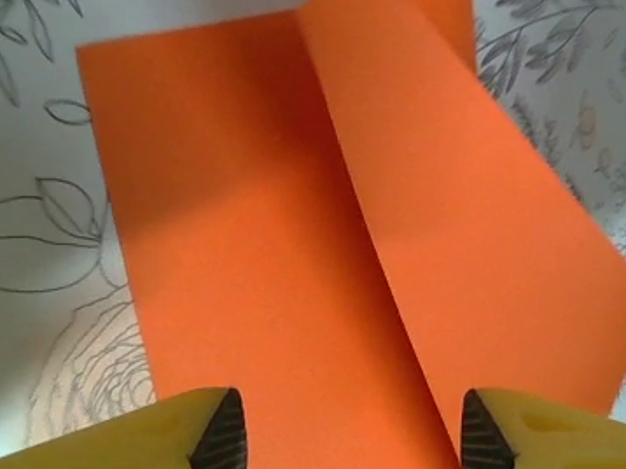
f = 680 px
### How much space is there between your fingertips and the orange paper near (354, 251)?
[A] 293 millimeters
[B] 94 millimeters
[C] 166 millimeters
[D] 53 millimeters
D

